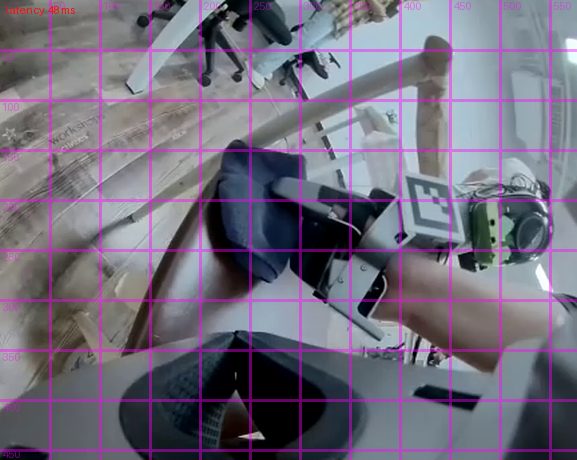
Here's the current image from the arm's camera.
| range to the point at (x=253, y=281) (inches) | 8.6 |
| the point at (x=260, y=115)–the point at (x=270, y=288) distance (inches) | 54.0 |
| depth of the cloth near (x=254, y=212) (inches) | 8.4 |
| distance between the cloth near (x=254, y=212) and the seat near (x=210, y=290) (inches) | 3.7 |
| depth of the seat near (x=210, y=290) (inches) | 6.5 |
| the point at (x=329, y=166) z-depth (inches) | 49.9 |
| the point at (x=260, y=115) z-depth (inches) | 51.1 |
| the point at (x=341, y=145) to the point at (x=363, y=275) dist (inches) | 122.0 |
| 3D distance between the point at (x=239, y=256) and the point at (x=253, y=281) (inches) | 1.6 |
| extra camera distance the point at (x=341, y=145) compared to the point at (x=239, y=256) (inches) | 107.0 |
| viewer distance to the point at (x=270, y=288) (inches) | 9.7 |
